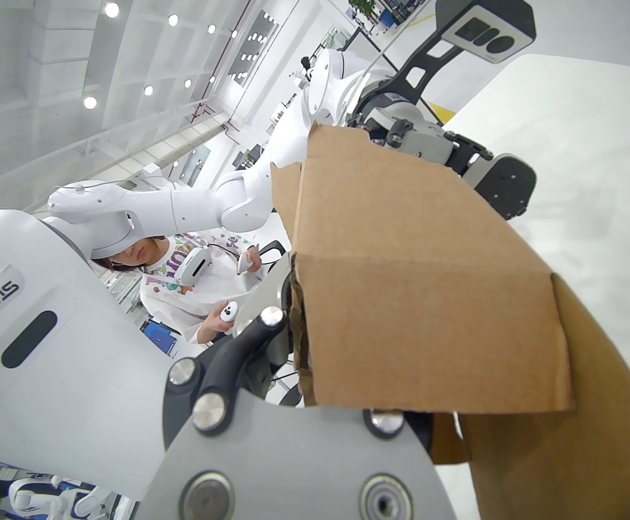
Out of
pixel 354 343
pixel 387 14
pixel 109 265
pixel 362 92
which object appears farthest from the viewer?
pixel 387 14

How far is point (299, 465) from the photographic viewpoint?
0.047 m

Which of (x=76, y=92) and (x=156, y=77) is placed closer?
(x=76, y=92)

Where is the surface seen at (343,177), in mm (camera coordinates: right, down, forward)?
(16, -33, 111)

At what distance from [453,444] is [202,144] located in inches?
267.49

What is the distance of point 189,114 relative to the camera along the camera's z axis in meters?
5.785

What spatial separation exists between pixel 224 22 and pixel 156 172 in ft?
11.673

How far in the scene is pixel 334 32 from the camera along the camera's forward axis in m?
4.229

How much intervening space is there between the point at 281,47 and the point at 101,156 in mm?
4294

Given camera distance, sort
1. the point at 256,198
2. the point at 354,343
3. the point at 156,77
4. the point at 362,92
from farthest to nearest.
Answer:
the point at 156,77 → the point at 256,198 → the point at 362,92 → the point at 354,343

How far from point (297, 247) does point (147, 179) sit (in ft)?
18.983

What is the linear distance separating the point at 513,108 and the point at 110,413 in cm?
75.8

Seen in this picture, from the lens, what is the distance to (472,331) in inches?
2.37

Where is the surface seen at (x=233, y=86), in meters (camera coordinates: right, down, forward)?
(-1.849, -3.975, 5.699)

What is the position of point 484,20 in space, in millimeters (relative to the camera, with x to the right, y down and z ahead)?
(113, -144, 133)

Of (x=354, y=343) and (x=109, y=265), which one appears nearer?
(x=354, y=343)

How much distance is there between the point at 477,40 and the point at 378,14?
499.4 cm

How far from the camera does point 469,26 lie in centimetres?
13.9

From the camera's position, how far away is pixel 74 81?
3.390m

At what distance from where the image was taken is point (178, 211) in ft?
1.486

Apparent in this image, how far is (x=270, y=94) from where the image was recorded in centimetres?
538.9

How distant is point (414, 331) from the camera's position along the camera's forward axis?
2.37 inches

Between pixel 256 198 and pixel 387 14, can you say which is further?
pixel 387 14
